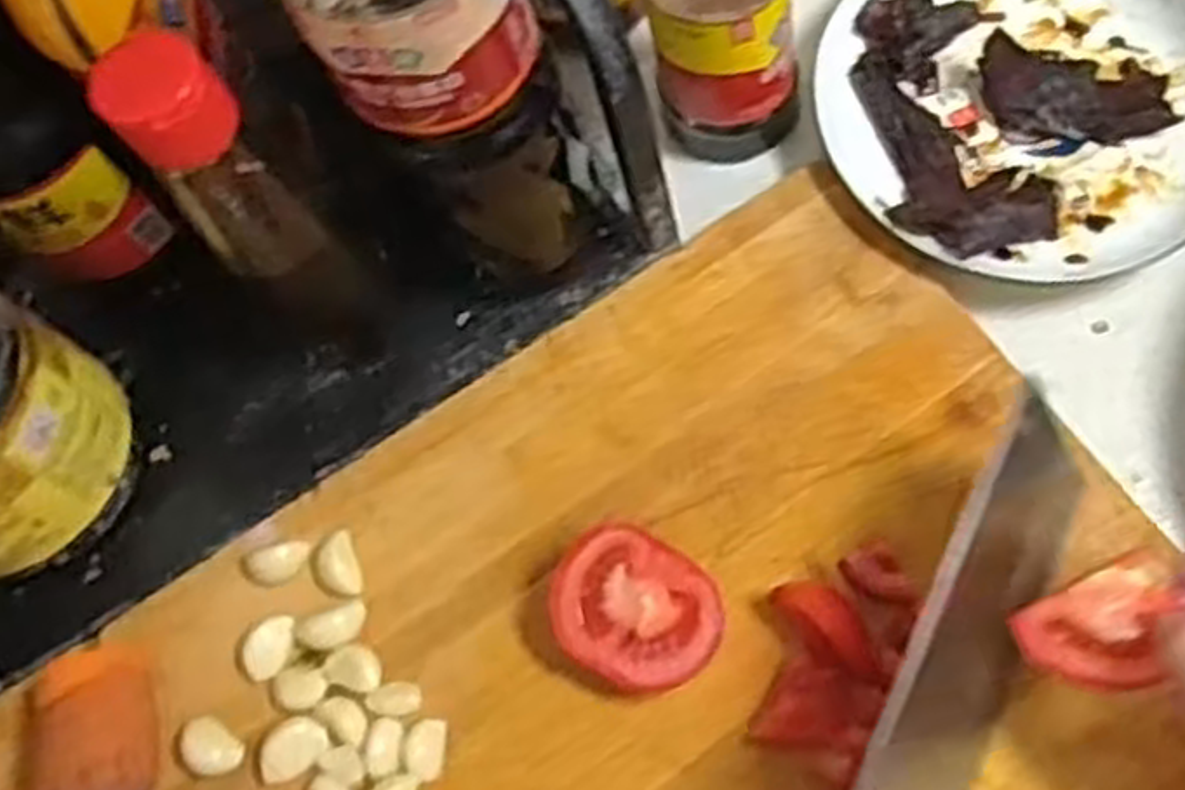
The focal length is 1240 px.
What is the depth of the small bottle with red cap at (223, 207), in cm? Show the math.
Opposite edges: (115, 46), (371, 355)
Real size ≈ 15.2 cm
Apparent size = √((371 − 115)² + (355 − 46)²) = 401 px
Depth = focal length × real size / apparent size = 1240 × 15.2 / 401 = 47.0 cm
